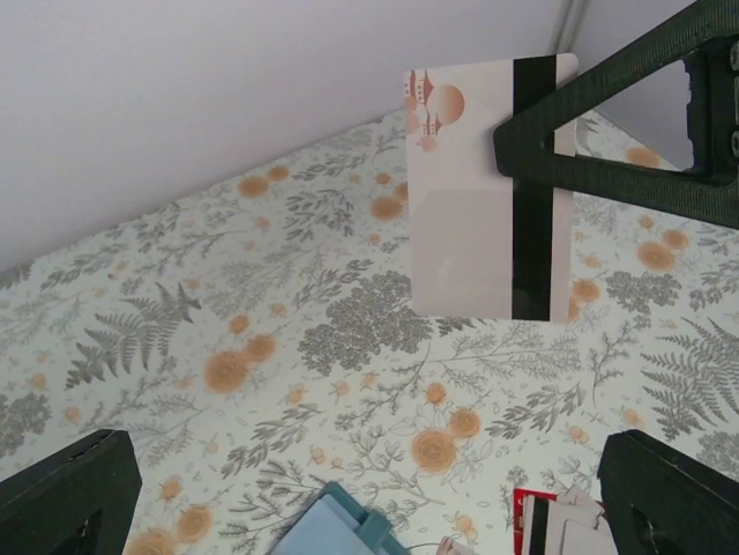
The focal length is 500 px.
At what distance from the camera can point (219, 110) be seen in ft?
1.964

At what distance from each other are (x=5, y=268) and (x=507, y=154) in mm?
649

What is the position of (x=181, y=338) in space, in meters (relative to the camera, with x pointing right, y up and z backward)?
(-0.201, -0.065, -0.531)

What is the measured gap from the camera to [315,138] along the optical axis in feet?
2.335

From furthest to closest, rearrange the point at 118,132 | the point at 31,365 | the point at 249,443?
the point at 118,132
the point at 31,365
the point at 249,443

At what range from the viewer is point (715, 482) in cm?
7.1

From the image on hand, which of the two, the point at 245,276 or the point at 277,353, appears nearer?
the point at 277,353

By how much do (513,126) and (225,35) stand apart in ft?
1.589

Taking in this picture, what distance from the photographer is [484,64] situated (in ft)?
0.517

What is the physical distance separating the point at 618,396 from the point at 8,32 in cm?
65.8

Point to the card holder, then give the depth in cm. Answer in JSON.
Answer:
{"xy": [344, 532], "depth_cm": 40.8}

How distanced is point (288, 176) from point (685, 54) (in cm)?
58.6

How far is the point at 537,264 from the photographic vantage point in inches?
6.49

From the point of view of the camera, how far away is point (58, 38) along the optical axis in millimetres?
456

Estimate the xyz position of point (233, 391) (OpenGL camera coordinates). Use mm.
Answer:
(-136, -113, -496)

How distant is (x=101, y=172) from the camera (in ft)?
1.882

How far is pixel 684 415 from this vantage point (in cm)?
47.9

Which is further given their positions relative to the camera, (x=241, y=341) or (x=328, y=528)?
(x=241, y=341)
